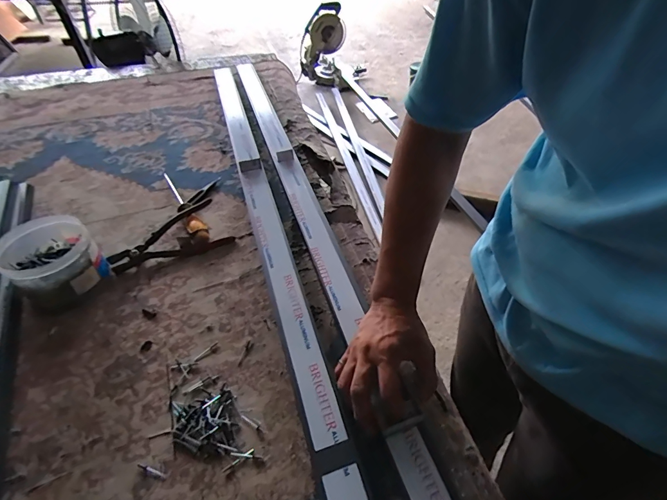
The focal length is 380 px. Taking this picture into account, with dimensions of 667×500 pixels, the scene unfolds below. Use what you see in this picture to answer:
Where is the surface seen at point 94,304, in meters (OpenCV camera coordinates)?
(-0.358, 0.082, 0.601)

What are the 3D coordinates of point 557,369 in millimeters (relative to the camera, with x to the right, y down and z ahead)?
(237, 126, 387)

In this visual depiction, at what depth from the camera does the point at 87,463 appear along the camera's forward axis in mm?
445

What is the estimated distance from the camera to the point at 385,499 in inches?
15.57

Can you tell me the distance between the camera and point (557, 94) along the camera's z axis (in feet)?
0.820

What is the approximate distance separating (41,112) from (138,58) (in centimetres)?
44.3

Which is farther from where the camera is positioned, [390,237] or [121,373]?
[121,373]

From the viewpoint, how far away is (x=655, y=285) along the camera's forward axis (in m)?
0.239

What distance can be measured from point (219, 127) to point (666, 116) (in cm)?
96.1

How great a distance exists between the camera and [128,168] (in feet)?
2.880

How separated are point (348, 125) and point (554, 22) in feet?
7.735

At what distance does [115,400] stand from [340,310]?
0.302m

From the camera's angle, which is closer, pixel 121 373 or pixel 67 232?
pixel 121 373

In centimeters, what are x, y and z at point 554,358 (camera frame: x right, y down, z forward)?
(23.7, 11.7, 39.2)

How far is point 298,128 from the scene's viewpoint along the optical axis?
0.965 meters

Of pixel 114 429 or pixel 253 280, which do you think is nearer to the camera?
pixel 114 429

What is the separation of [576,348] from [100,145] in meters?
1.045

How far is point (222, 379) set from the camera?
503 millimetres

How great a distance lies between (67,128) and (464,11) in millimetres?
1077

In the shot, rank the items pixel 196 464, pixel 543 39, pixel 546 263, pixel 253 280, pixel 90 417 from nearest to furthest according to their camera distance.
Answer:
1. pixel 543 39
2. pixel 546 263
3. pixel 196 464
4. pixel 90 417
5. pixel 253 280

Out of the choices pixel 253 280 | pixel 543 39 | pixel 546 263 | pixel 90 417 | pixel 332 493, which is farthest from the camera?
pixel 253 280

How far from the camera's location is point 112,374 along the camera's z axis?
521 mm

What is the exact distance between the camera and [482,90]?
32.3 centimetres
